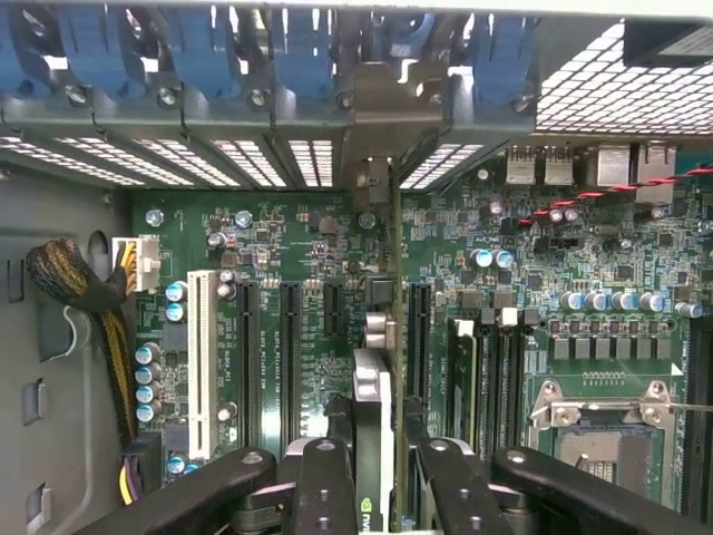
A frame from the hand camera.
1. distance from pixel (314, 372) to the gpu at (373, 412) (centimeters)? A rough figure will do. Return JSON.
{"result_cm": 9}
2. Estimate the camera's range to pixel (506, 70). (Unit: centimeters) A rough figure will do. Return JSON.
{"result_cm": 9}
3. the gpu at (373, 412) vs pixel (504, 479), which is further away
Return JSON.
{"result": "gpu at (373, 412)"}
4. In this picture, how far from the camera is pixel (69, 484) (centimeters)? A rough figure will do. Return JSON.
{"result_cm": 17}
5. From this vantage point, how far off is pixel (687, 389) (centimeters)? A rough figure will do. Return JSON.
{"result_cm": 22}
6. Pixel (314, 372) — depth (centimeters)? A rough figure will do. Return JSON.
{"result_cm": 21}
7. what is distance between pixel (504, 479) and pixel (506, 70)
(Unit: centimeters) A rough figure will do. Return JSON.
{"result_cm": 9}
8. How much distance separates the camera from pixel (228, 410) (centimeters)? A rough figure will do. Return JSON.
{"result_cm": 20}
